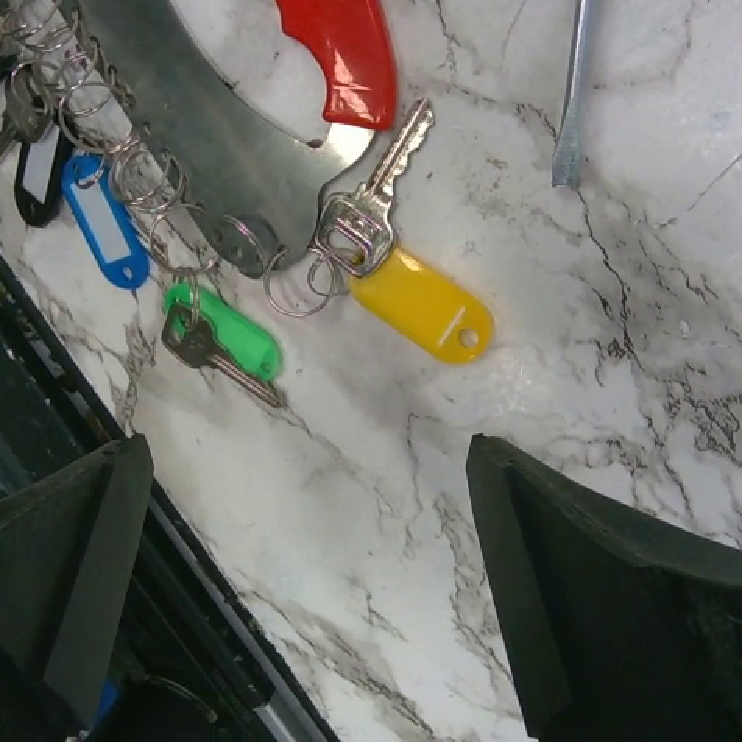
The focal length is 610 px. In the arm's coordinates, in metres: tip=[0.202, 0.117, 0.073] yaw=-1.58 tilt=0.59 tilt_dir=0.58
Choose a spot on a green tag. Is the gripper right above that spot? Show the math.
Green tag: pixel (253, 348)
Where the gripper would land: (380, 362)
Gap right in the picture ~ -0.046 m
Gap up in the picture ~ 0.002 m
Picture right, in the arm's axes = (cos(yaw), sin(yaw)) = (cos(-1.58), sin(-1.58)) = (-0.009, -1.000)
Picture up, in the arm's axes = (-sin(yaw), cos(yaw)) = (1.000, -0.009)
Move = gap right * picture right + gap up * picture up = -0.046 * (-0.009, -1.000) + 0.002 * (1.000, -0.009) = (0.002, 0.046) m
New position = tip + move = (0.202, 0.117) + (0.002, 0.046) = (0.204, 0.163) m
Length of the move = sqrt(0.002**2 + 0.046**2) = 0.046 m
Lined up (within 0.02 m)? 0.046 >= 0.02, so no
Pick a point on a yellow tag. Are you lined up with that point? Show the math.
Yellow tag: pixel (415, 298)
Where the gripper would land: (380, 362)
Gap right in the picture ~ 0.013 m
Gap up in the picture ~ 0.024 m
Picture right, in the arm's axes = (cos(yaw), sin(yaw)) = (cos(-1.58), sin(-1.58)) = (-0.009, -1.000)
Picture up, in the arm's axes = (-sin(yaw), cos(yaw)) = (1.000, -0.009)
Move = gap right * picture right + gap up * picture up = 0.013 * (-0.009, -1.000) + 0.024 * (1.000, -0.009) = (0.024, -0.013) m
New position = tip + move = (0.202, 0.117) + (0.024, -0.013) = (0.226, 0.104) m
Length of the move = sqrt(0.024**2 + (-0.013)**2) = 0.027 m
Lined up (within 0.02 m)? 0.027 >= 0.02, so no
